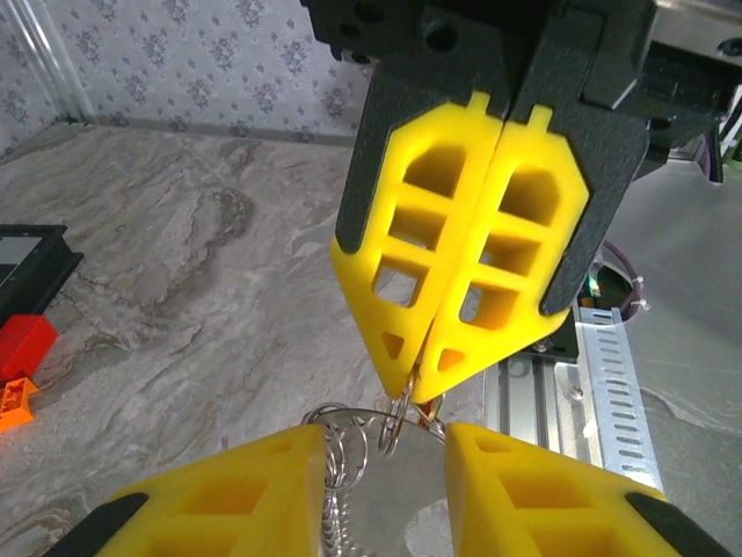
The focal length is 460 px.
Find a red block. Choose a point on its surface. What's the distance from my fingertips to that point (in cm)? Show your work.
Where the fingertips would meet: pixel (383, 450), depth ≈ 9.3 cm
Red block: pixel (27, 335), depth ≈ 39.4 cm
Ahead = object depth - fingertip depth = 39.4 - 9.3 = 30.1 cm
Right of the fingertips ≈ -30.8 cm
Down from the fingertips ≈ 1.5 cm
Distance = √(ahead² + right² + down²) = √(30.1² + (-30.8)² + 1.5²) = 43.1 cm
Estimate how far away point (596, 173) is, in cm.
8.5
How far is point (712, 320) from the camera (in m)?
0.439
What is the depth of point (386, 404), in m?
0.374
